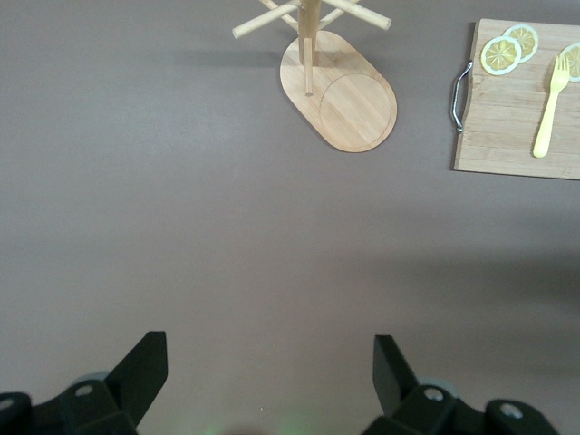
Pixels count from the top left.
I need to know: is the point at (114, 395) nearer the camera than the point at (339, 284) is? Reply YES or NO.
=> YES.
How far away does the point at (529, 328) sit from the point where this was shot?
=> 25.7 in.
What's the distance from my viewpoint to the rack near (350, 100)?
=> 23.0 in.
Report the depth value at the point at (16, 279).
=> 25.7 in.
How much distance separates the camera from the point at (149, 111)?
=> 23.6 in.
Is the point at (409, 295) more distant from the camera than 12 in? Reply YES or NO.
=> YES.
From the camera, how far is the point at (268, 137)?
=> 23.8 in.
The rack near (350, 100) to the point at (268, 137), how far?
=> 5.9 in.
